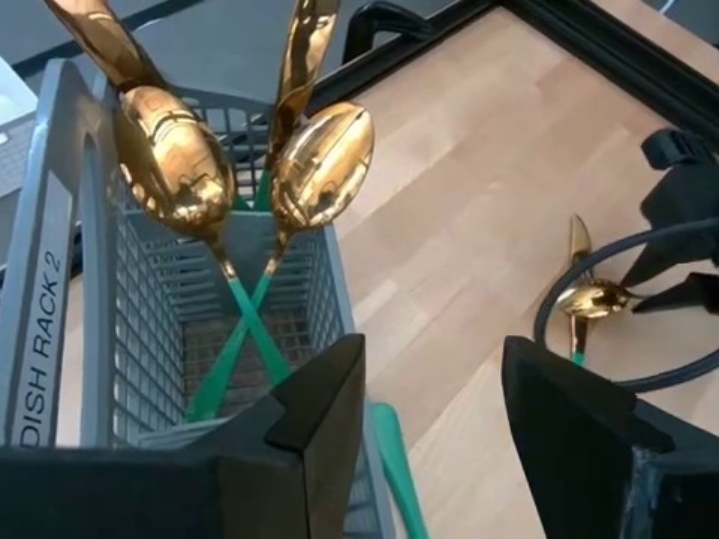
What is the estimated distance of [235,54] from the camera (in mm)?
1691

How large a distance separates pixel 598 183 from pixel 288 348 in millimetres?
327

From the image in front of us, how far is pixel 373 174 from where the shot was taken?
1.357ft

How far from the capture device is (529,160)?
0.45 meters

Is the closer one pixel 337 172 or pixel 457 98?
pixel 337 172

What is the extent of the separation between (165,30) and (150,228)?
178.4 cm

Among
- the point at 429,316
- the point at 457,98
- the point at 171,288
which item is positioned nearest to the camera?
the point at 171,288

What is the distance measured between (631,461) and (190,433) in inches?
7.08

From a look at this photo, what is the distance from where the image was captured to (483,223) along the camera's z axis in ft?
1.33

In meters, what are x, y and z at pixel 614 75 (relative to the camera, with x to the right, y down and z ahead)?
(0.280, -0.213, 0.521)

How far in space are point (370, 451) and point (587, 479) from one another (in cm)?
12.9

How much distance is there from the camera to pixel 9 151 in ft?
3.97

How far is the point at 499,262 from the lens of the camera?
38.9cm

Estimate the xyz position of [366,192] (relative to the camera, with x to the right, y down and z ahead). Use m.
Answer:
(0.006, -0.064, 0.404)

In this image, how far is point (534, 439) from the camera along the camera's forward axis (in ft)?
0.27

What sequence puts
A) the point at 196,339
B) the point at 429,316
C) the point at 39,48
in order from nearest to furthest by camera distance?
the point at 196,339, the point at 429,316, the point at 39,48

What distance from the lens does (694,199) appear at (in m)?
0.28

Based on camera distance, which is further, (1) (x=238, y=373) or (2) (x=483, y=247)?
(2) (x=483, y=247)

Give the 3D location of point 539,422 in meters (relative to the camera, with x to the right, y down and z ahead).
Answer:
(0.030, 0.026, 0.080)

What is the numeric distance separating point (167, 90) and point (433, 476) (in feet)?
0.87

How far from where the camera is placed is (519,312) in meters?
0.37

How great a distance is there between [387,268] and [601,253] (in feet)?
0.57

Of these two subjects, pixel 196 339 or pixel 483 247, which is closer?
pixel 196 339
